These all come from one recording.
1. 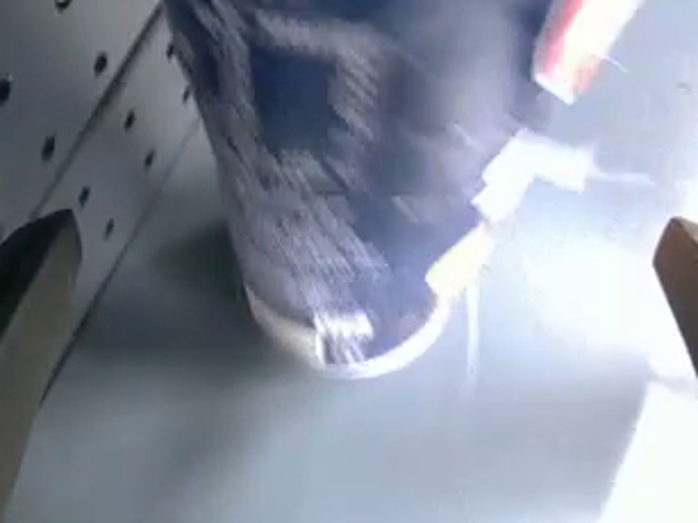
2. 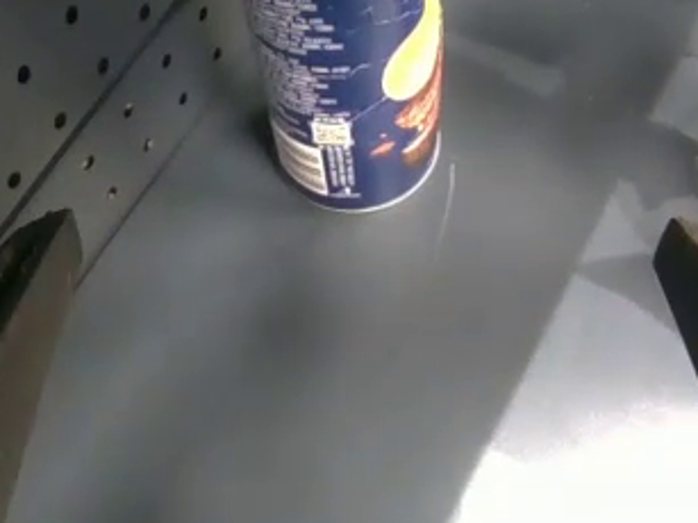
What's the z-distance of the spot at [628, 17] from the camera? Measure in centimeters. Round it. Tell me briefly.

Around 32 cm.

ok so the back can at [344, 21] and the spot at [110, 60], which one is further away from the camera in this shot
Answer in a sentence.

The spot at [110, 60] is further.

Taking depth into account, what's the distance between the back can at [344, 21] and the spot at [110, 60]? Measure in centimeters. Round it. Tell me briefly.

approx 10 cm

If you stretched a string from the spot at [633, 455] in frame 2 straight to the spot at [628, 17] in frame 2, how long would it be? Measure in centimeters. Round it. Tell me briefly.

Estimated: 18 cm.

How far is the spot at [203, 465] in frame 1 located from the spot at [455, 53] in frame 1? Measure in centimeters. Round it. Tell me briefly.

Around 16 cm.

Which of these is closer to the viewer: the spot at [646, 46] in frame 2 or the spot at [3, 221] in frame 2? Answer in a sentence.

The spot at [3, 221] in frame 2 is closer to the camera.

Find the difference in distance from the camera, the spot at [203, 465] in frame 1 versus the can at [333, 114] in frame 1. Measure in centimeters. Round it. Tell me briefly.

By about 12 cm.

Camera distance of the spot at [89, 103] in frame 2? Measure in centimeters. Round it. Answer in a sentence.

Its depth is about 26 cm.

